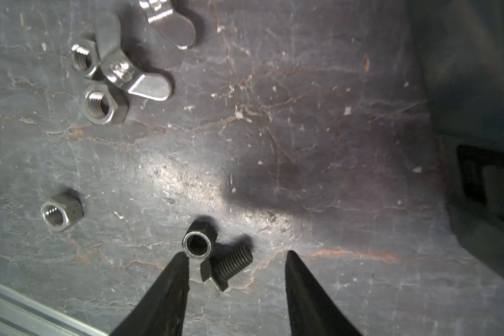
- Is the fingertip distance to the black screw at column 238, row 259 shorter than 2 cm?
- nope
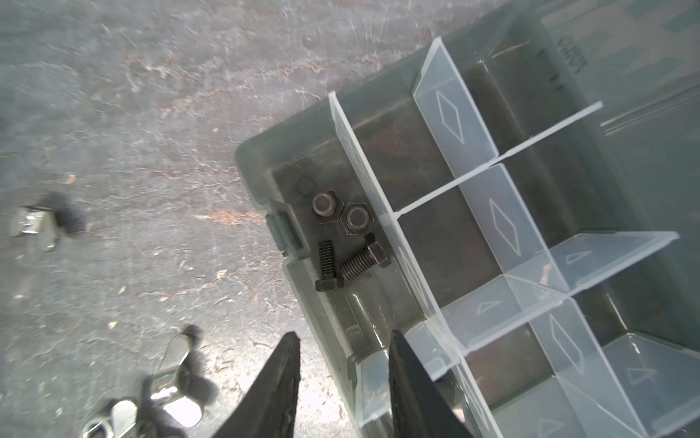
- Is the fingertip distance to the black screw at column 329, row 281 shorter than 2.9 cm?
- nope
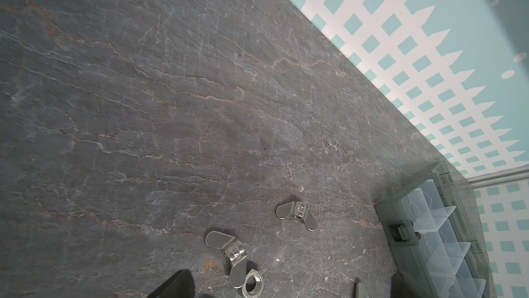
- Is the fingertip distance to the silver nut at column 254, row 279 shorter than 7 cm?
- nope
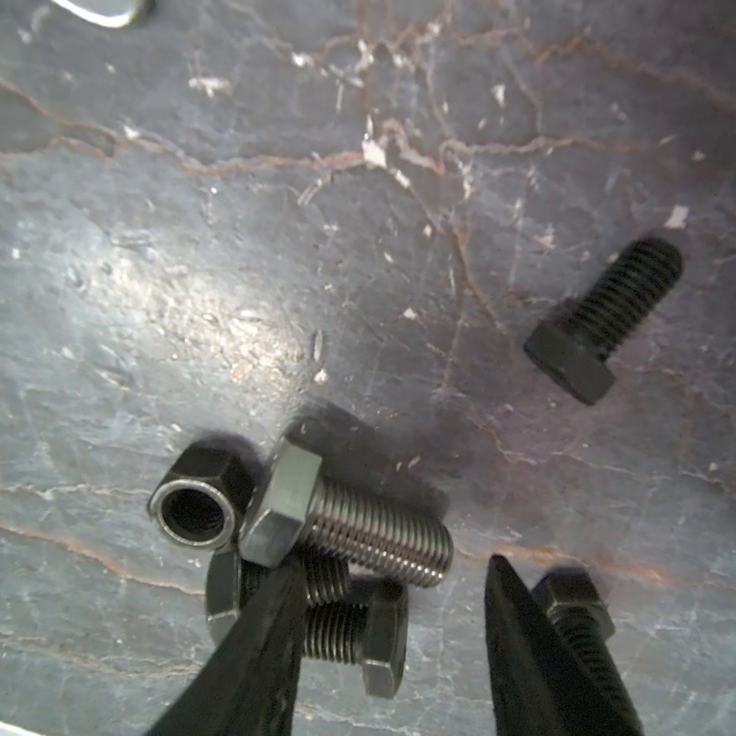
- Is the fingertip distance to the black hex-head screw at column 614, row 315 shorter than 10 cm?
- yep
